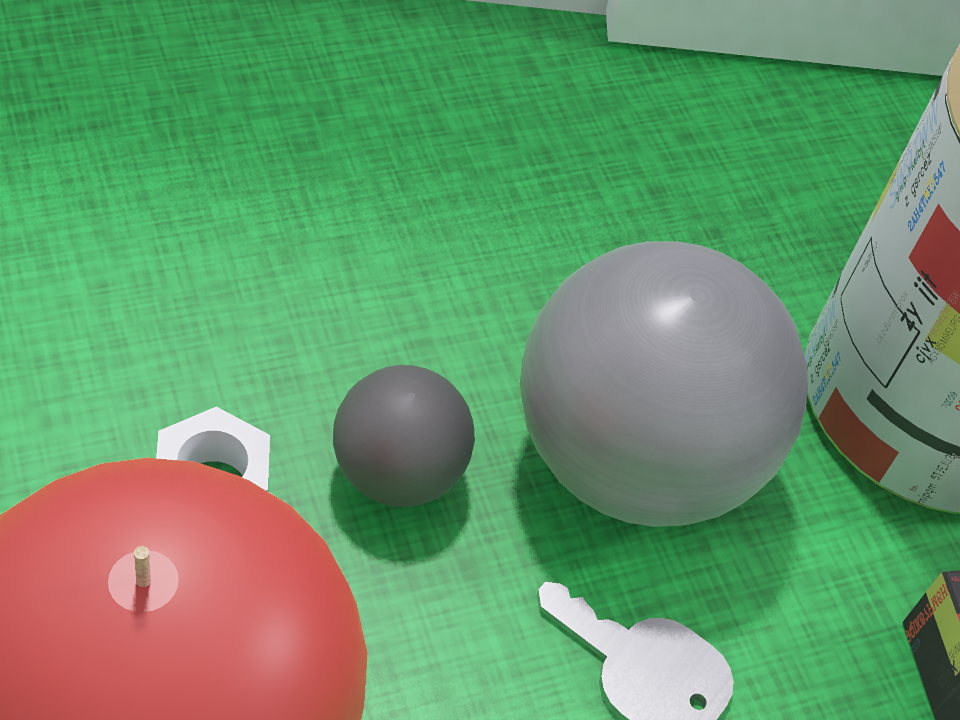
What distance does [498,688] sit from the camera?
358 millimetres

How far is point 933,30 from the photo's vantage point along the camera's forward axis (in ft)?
1.577

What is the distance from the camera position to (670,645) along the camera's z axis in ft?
1.204

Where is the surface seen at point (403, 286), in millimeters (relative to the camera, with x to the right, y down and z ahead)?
(-20, -19, 422)

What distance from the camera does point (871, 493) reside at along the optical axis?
404 mm

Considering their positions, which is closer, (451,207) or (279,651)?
(279,651)

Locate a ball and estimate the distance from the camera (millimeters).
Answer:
(403, 435), 358 millimeters

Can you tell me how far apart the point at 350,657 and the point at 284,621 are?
0.020 metres

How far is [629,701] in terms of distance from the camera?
357 mm

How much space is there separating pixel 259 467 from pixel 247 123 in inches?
4.83

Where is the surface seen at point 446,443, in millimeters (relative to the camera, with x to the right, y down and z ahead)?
(-8, 19, 361)

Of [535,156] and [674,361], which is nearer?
[674,361]

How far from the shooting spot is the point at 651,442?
0.342 m

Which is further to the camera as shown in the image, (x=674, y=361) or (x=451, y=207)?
(x=451, y=207)

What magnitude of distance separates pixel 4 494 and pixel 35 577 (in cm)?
9.8

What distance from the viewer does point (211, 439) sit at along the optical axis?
375 millimetres

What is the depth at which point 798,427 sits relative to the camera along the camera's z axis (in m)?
0.361

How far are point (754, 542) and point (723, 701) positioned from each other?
0.150 feet
